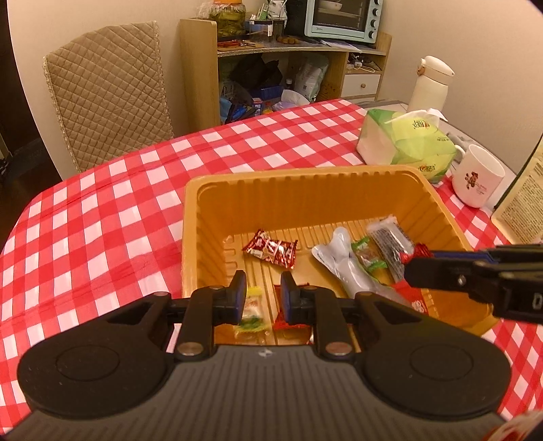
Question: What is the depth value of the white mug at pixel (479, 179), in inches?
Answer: 11.3

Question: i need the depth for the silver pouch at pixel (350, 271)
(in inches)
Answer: 8.8

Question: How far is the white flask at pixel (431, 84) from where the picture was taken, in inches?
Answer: 13.3

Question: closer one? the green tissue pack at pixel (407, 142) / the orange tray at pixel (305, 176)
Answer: orange tray

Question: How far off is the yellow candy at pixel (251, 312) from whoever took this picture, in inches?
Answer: 8.1

